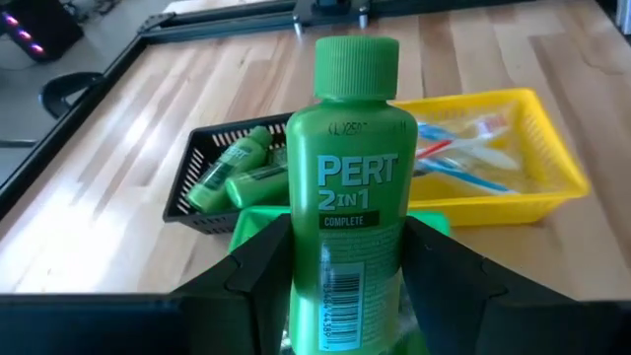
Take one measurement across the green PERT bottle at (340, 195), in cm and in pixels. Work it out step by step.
Physical size ≈ 3.3 cm
Edge pixels: (290, 195), (407, 195)
Apparent size = 407 - 290 = 117 px
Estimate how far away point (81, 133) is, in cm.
47.2
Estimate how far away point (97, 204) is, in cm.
37.3
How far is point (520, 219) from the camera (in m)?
0.251
